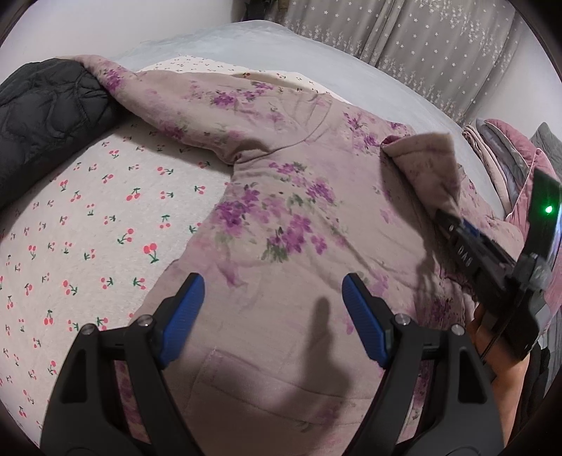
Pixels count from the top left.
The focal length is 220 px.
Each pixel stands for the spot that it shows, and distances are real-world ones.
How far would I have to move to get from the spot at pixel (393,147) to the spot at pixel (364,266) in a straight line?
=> The direct distance between the spot at pixel (393,147) and the spot at pixel (364,266) works out to 18.4 centimeters.
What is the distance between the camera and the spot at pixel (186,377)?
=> The estimated depth of the spot at pixel (186,377) from the camera is 8.9 centimeters.
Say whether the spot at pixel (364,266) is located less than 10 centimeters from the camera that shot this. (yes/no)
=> No.
